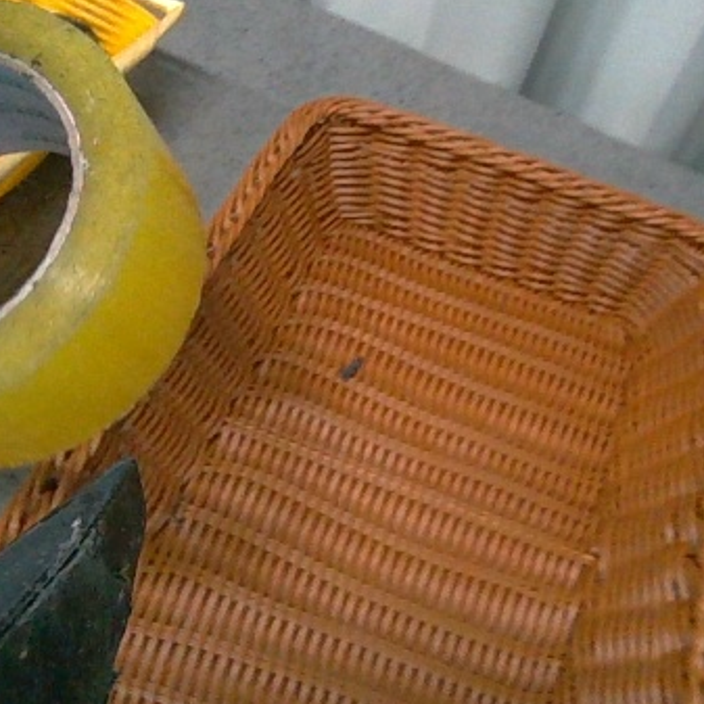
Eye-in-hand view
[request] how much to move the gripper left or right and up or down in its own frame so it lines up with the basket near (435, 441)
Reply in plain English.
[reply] The gripper should go 4 mm to the right and 177 mm down.
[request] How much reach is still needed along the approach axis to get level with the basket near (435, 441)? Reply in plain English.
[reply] Approximately 217 mm.
